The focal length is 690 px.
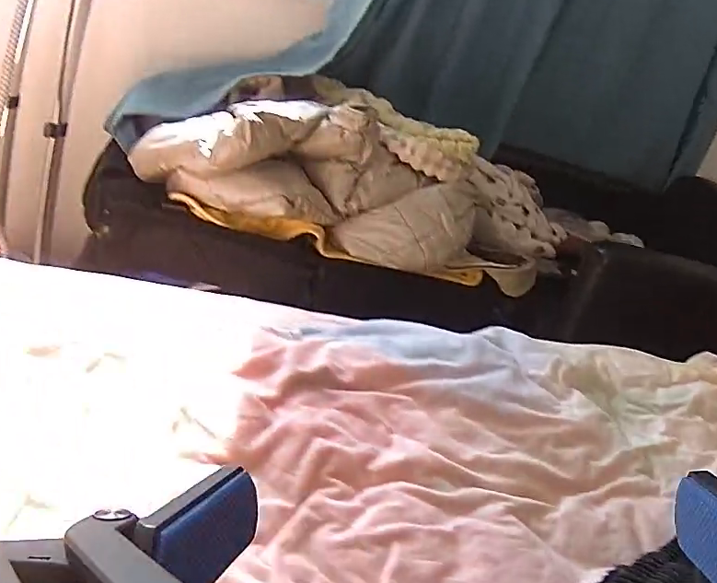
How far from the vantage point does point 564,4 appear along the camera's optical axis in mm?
1580

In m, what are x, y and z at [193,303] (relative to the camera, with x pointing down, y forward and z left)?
(0.009, 0.542, 0.132)

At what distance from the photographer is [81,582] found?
0.285 ft

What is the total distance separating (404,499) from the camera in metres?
0.425

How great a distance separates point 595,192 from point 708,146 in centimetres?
44.0

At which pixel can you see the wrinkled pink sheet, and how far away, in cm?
(427, 433), 49.5 cm

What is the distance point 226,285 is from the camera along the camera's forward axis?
1148 millimetres

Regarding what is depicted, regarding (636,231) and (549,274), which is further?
(636,231)

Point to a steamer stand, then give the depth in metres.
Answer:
(75, 40), 1.115 metres

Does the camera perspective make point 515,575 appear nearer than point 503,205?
Yes

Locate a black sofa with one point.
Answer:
[657,238]

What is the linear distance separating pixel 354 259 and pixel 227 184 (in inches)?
9.84

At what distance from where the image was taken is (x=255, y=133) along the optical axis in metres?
1.110

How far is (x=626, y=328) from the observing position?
1.183 meters

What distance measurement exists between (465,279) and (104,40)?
0.986 m

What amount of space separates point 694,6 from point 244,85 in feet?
4.130

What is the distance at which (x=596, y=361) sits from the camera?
0.675 m

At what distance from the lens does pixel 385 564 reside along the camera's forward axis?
0.371 m

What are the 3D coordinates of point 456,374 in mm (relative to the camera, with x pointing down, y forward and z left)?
(69, 566, -80)

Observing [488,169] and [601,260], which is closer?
[601,260]
